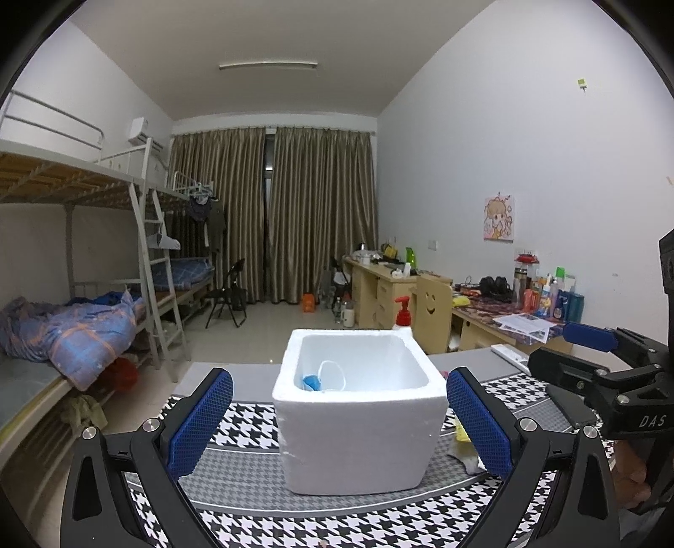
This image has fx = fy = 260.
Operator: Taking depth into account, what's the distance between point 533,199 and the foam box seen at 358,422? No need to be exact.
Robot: 161 cm
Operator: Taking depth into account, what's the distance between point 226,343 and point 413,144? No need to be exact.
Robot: 298 cm
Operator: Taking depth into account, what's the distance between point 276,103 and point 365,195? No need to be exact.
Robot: 208 cm
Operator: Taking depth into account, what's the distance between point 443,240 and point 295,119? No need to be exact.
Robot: 307 cm
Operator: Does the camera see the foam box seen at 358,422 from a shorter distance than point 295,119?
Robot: yes
